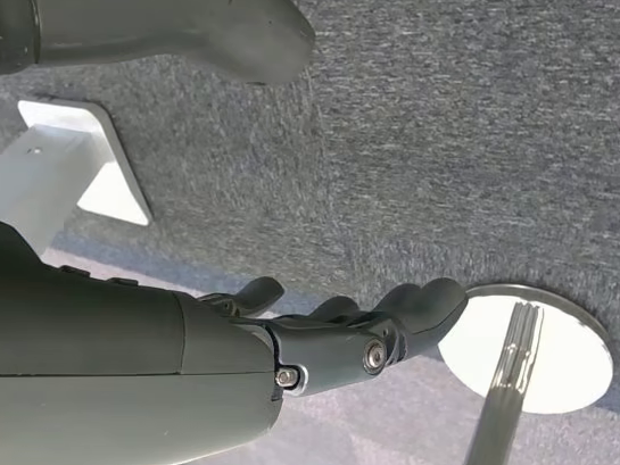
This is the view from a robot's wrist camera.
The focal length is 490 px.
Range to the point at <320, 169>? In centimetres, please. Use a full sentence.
The point at <320, 169> is at a depth of 82.7 centimetres.
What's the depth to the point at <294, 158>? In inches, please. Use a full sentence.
The camera is separated from the point at <294, 158> by 33.1 inches.
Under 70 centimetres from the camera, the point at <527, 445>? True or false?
False.
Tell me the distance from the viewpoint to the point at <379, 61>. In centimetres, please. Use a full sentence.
From the viewpoint of this photo, the point at <379, 61> is 66.6 centimetres away.
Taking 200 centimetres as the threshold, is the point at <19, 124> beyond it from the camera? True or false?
False.
